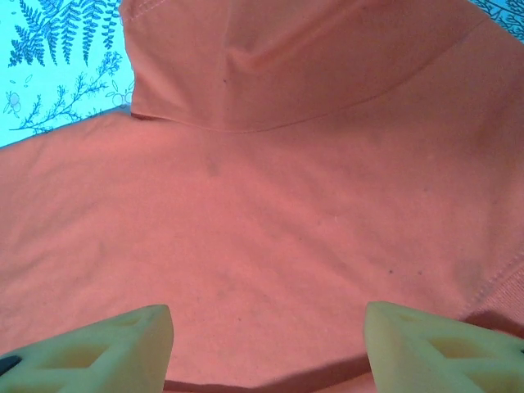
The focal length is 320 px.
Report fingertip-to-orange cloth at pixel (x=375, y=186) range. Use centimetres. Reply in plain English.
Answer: That's about 10.9cm.
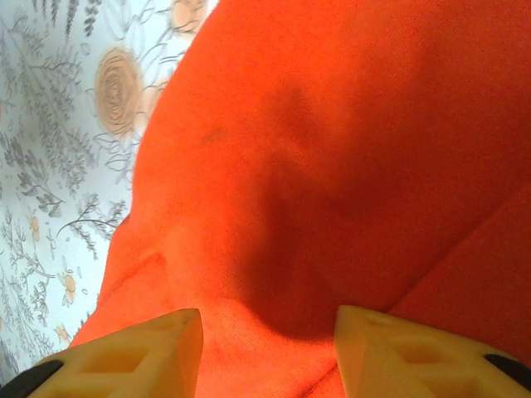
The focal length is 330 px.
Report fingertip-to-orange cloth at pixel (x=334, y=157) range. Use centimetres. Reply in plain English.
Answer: That's about 5.0cm.
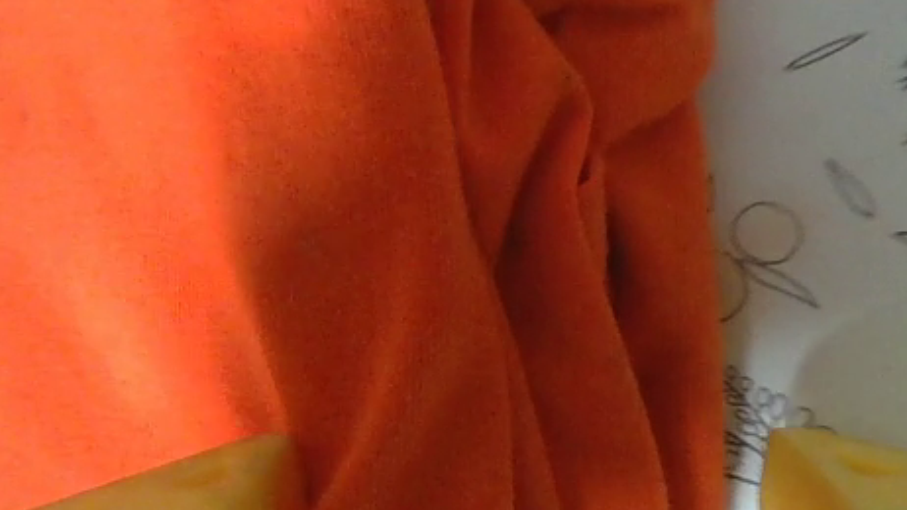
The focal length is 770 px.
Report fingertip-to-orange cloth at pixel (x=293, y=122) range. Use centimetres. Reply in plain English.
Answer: That's about 5.0cm.
